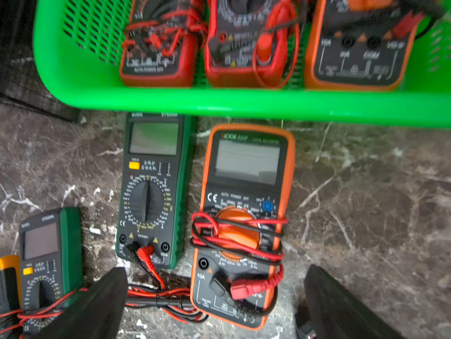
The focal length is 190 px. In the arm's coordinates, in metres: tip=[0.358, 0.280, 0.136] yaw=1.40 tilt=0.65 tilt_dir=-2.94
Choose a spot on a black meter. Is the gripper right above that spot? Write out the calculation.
Black meter: pixel (159, 136)
Going straight down, the gripper lands at: (237, 246)
Offset right in the image ≈ -0.092 m
Offset up in the image ≈ 0.102 m
Image right, in the arm's axes = (cos(yaw), sin(yaw)) = (cos(1.40), sin(1.40)) = (0.170, 0.985)
Image up, in the arm's axes = (-sin(yaw), cos(yaw)) = (-0.985, 0.170)
Move = offset right × image right + offset up × image up = -0.092 × (0.170, 0.985) + 0.102 × (-0.985, 0.170) = (-0.116, -0.073) m
New position = tip + move = (0.358, 0.280) + (-0.116, -0.073) = (0.242, 0.207) m
Distance to move = √((-0.116)² + (-0.073)²) = 0.137 m
Lined up (within 0.02 m)? 0.137 ≥ 0.02, so no
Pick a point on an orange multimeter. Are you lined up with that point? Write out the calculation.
Orange multimeter: pixel (237, 273)
Going straight down, the gripper lands at: (237, 246)
Offset right in the image ≈ -0.003 m
Offset up in the image ≈ -0.025 m
Image right, in the arm's axes = (cos(yaw), sin(yaw)) = (cos(1.40), sin(1.40)) = (0.170, 0.985)
Image up, in the arm's axes = (-sin(yaw), cos(yaw)) = (-0.985, 0.170)
Move = offset right × image right + offset up × image up = -0.003 × (0.170, 0.985) + (-0.025) × (-0.985, 0.170) = (0.024, -0.007) m
New position = tip + move = (0.358, 0.280) + (0.024, -0.007) = (0.382, 0.273) m
Distance to move = √(0.024² + (-0.007)²) = 0.025 m
Lined up (within 0.02 m)? 0.025 ≥ 0.02, so no
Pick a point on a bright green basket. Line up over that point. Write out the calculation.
Bright green basket: pixel (71, 24)
Going straight down, the gripper lands at: (237, 246)
Offset right in the image ≈ -0.152 m
Offset up in the image ≈ 0.192 m
Image right, in the arm's axes = (cos(yaw), sin(yaw)) = (cos(1.40), sin(1.40)) = (0.170, 0.985)
Image up, in the arm's axes = (-sin(yaw), cos(yaw)) = (-0.985, 0.170)
Move = offset right × image right + offset up × image up = -0.152 × (0.170, 0.985) + 0.192 × (-0.985, 0.170) = (-0.215, -0.117) m
New position = tip + move = (0.358, 0.280) + (-0.215, -0.117) = (0.143, 0.163) m
Distance to move = √((-0.215)² + (-0.117)²) = 0.245 m
Lined up before the move (within 0.02 m)? 0.245 ≥ 0.02, so no
